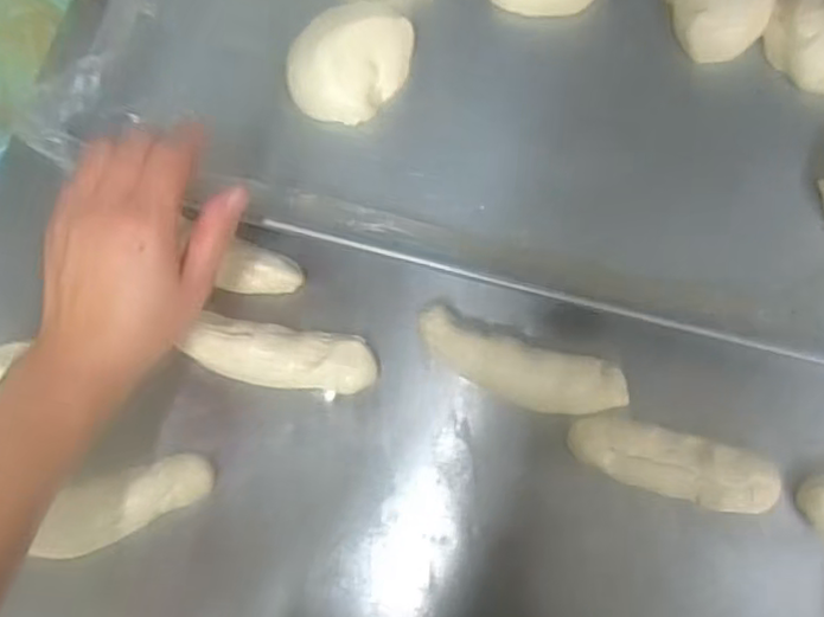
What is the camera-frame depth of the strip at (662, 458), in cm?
47.7
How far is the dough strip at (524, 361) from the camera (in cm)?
49.4
